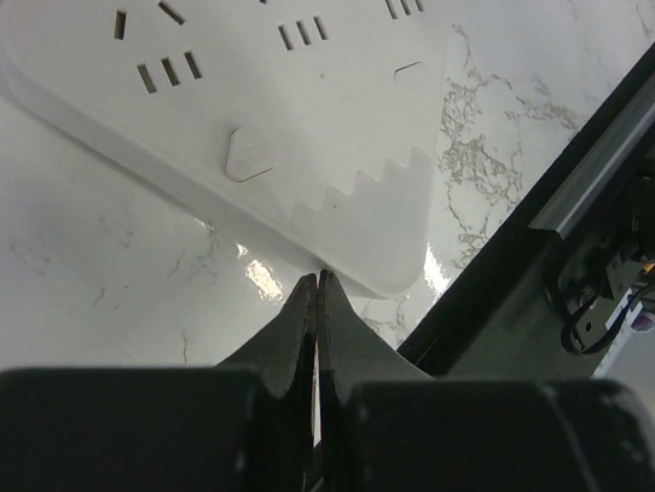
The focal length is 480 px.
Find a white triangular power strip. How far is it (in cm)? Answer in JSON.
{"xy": [260, 77], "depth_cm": 13.2}
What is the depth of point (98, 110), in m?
0.112
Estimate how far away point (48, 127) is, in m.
0.138
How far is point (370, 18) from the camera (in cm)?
15.1
